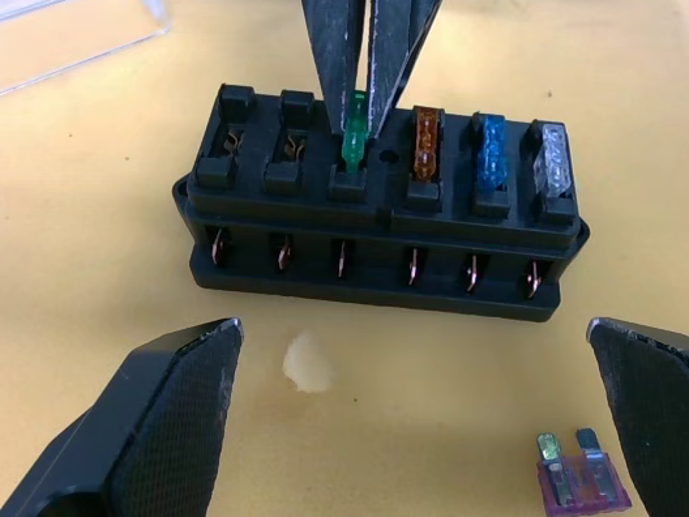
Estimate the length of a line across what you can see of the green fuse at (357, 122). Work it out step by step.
Actual span ≈ 1.9 cm
Edge pixels: (348, 171), (364, 92)
Span in pixels = √((364 − 348)² + (171 − 92)²) = 81 px
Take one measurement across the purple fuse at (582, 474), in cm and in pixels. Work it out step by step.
Actual span ≈ 1.8 cm
Edge pixels: (576, 431), (588, 514)
Span in pixels = √((588 − 576)² + (514 − 431)²) = 84 px
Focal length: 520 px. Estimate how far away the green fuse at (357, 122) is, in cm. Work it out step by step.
Depth = focal length × actual span / span in pixels = 520 × 1.9 / 81 = 12.2 cm
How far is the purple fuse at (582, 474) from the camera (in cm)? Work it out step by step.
Depth = focal length × actual span / span in pixels = 520 × 1.8 / 84 = 11.1 cm
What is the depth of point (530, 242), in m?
0.12
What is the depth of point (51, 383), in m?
0.12
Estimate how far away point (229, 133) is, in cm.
12.2
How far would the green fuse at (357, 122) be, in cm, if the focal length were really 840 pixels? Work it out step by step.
Depth = focal length × actual span / span in pixels = 840 × 1.9 / 81 = 19.7 cm
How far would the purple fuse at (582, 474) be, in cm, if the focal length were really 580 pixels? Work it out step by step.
Depth = focal length × actual span / span in pixels = 580 × 1.8 / 84 = 12.4 cm
